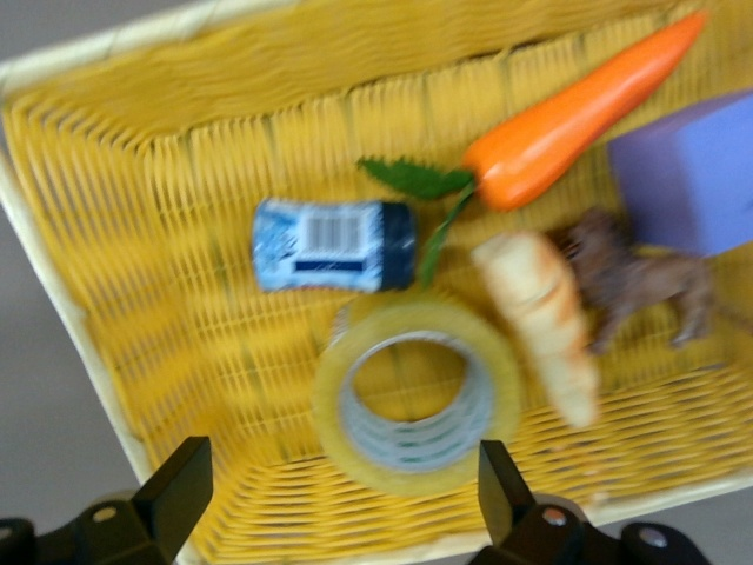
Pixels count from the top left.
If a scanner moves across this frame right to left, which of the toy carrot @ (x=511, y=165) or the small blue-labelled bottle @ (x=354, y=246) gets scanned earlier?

the toy carrot

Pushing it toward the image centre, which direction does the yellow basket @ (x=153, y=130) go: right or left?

right

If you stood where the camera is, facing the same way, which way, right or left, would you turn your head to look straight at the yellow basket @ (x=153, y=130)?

left

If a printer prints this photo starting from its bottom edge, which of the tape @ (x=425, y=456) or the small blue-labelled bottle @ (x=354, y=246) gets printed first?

the tape

